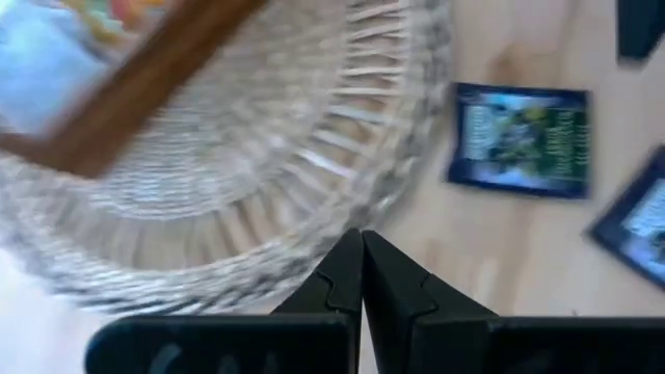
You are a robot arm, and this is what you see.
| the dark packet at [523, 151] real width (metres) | 0.070 |
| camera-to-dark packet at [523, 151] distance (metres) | 0.188 |
